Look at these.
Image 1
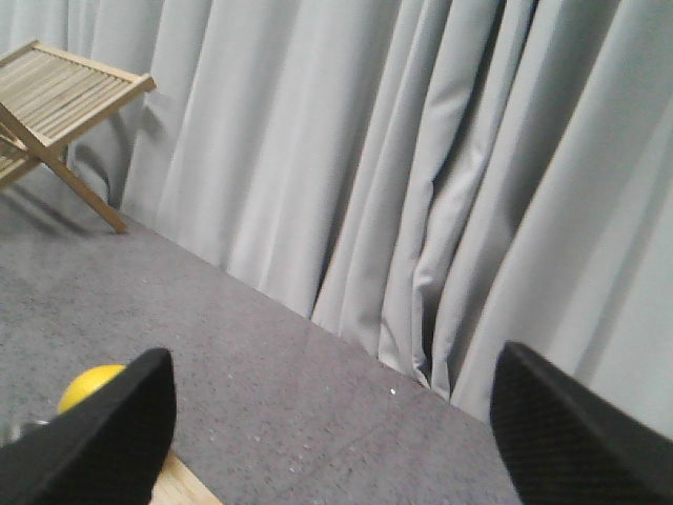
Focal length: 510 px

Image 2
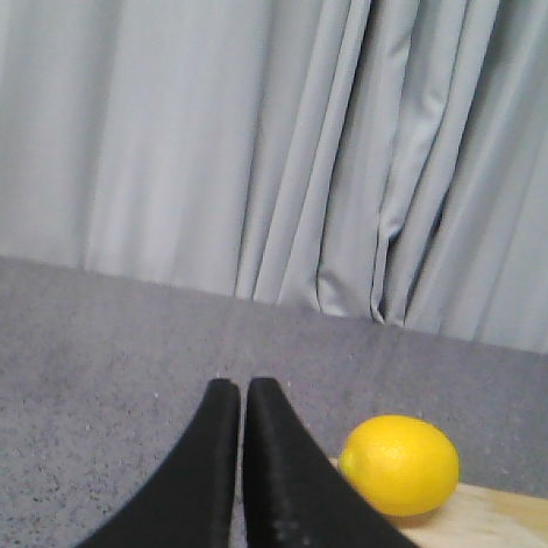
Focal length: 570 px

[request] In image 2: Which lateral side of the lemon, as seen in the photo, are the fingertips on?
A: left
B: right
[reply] A: left
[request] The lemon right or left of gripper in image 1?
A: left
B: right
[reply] A: left
